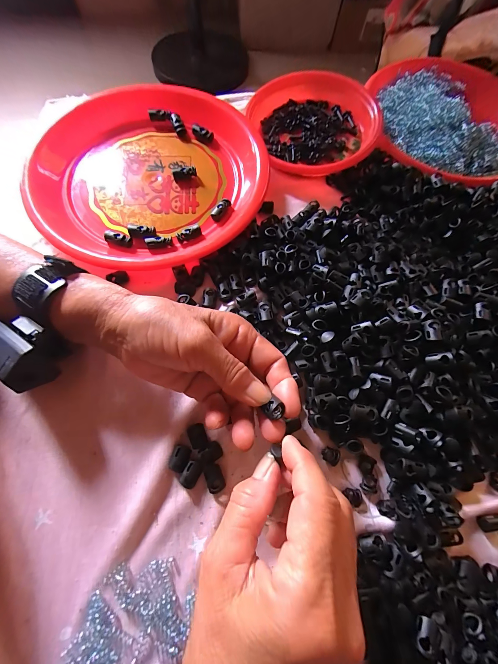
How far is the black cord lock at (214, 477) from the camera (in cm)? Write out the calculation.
Edges: (209, 464), (219, 493)
Actual size ≈ 2.5 cm
Size in pixels = sqrt((219 - 209)^2 + (493 - 464)^2) = 31 px
Focal length ≈ 270 px
Depth = focal length * actual size / size in pixels = 270 * 2.5 / 31 = 21.8 cm
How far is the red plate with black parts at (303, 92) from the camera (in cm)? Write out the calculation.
Edges: (246, 116), (381, 116)
Actual size ≈ 17.1 cm
Size in pixels = 381 - 246 = 135 px
Depth = focal length * actual size / size in pixels = 270 * 17.1 / 135 = 34.2 cm
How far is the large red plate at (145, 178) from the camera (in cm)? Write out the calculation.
Edges: (21, 176), (269, 175)
Actual size ≈ 27.1 cm
Size in pixels = sqrt((269 - 21)^2 + (176 - 175)^2) = 248 px
Depth = focal length * actual size / size in pixels = 270 * 27.1 / 248 = 29.5 cm
